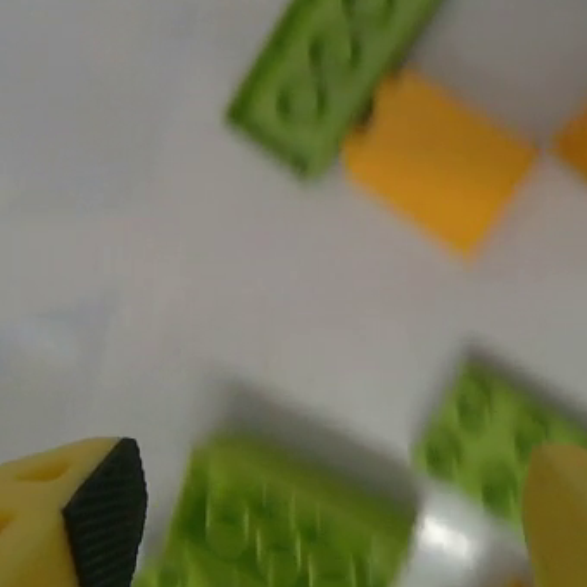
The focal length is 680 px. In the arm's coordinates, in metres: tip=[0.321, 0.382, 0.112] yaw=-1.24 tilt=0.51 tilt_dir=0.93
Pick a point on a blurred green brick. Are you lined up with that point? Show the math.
Blurred green brick: at (273, 534)
Going straight down, the gripper lands at: (436, 339)
Gap right in the picture: about -0.040 m
Gap up in the picture: about -0.052 m
Picture right, in the arm's axes = (cos(yaw), sin(yaw)) = (cos(-1.24), sin(-1.24)) = (0.325, -0.946)
Picture up, in the arm's axes = (-sin(yaw), cos(yaw)) = (0.946, 0.325)
Move = gap right * picture right + gap up * picture up = -0.040 * (0.325, -0.946) + (-0.052) * (0.946, 0.325) = (-0.062, 0.021) m
Goal = tip + move = (0.321, 0.382) + (-0.062, 0.021) = (0.259, 0.403) m
Distance to move = sqrt((-0.062)^2 + 0.021^2) = 0.065 m
Lined up (within 0.02 m)? 0.065 >= 0.02, so no
